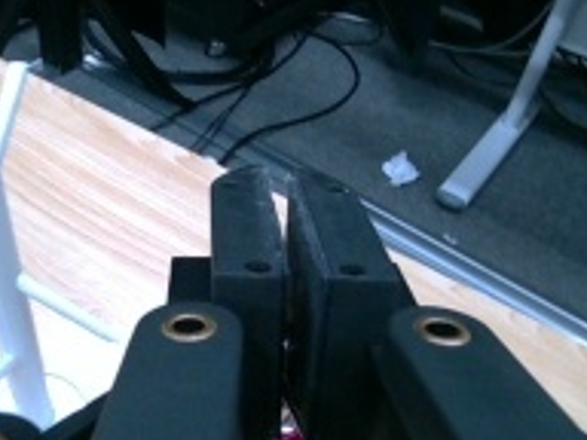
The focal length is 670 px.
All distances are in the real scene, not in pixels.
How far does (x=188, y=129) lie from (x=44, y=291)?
1325 millimetres

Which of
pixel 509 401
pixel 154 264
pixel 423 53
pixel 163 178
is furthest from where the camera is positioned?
pixel 423 53

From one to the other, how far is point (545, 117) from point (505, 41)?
25.7cm

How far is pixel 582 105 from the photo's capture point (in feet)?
5.907

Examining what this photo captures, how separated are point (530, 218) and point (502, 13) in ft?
2.462

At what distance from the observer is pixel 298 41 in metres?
1.879

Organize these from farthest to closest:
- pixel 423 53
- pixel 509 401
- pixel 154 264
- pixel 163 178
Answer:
1. pixel 423 53
2. pixel 163 178
3. pixel 154 264
4. pixel 509 401

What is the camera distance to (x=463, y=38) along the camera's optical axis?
196.8cm

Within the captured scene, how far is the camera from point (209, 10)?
1678 mm

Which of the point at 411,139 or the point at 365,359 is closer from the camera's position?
the point at 365,359

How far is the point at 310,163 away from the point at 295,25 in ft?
1.725

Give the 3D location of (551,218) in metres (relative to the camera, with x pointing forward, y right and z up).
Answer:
(1.500, 0.551, 0.005)

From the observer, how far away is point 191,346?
0.069 meters

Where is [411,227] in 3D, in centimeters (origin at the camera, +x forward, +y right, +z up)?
(143.2, 24.2, -1.5)

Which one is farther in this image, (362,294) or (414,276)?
(414,276)

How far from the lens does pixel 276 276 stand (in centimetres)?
8.1

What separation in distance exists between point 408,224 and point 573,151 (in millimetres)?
517

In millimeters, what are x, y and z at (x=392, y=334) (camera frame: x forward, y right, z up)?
(74, 11, -12)

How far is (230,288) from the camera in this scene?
0.080 metres

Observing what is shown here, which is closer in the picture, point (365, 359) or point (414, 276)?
point (365, 359)

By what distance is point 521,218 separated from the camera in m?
1.490

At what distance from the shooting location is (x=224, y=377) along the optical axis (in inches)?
2.57

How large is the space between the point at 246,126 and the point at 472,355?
1560 mm
